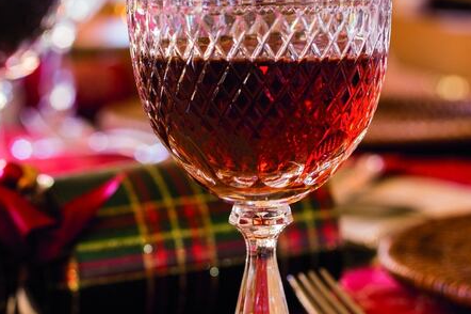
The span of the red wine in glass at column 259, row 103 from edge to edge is 70 millimetres.
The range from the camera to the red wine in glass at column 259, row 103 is 607 millimetres.
